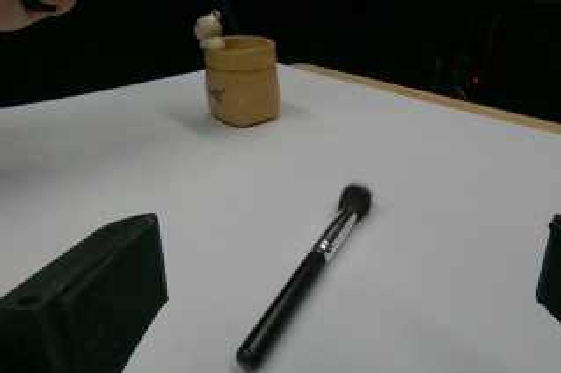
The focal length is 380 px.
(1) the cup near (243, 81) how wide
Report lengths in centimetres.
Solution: ~7.2 centimetres
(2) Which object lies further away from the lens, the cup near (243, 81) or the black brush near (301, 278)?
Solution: The cup
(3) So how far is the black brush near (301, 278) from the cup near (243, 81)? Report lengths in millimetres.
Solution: ~251 millimetres
